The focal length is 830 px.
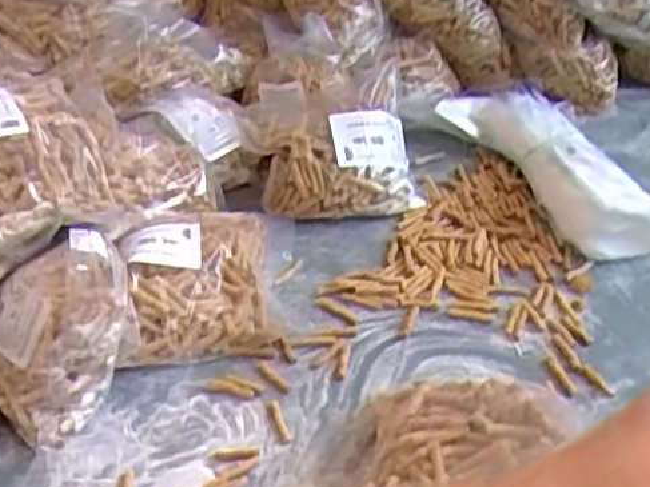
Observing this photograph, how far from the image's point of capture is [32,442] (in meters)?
0.805

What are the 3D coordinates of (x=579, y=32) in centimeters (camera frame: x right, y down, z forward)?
(35.6, -29.4, 117.3)

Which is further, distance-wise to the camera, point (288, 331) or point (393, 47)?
point (393, 47)

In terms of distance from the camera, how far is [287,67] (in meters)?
1.127

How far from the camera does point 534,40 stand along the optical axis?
119.0 cm

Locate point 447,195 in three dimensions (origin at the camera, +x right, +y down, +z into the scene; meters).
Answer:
(0.156, -0.061, 1.066)

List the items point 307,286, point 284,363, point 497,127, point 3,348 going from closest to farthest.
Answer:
point 3,348, point 284,363, point 307,286, point 497,127

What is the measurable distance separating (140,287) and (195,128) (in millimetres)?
283

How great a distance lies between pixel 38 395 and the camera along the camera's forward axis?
0.797 metres

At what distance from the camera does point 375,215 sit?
1.035 m

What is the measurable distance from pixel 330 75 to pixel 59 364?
0.558 m

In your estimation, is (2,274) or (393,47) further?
(393,47)

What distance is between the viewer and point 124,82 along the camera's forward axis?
1049mm

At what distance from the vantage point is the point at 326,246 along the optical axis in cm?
100.8

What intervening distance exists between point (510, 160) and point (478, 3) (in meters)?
0.244

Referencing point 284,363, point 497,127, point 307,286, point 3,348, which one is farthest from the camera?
point 497,127

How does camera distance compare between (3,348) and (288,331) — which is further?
(288,331)

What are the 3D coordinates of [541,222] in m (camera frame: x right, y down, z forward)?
(0.263, -0.026, 1.025)

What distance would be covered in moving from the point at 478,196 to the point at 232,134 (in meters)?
0.329

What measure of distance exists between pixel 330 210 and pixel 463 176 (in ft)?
0.676

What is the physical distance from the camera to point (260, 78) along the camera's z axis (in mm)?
1177

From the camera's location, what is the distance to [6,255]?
81.7 cm

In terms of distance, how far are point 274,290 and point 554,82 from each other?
56.5cm
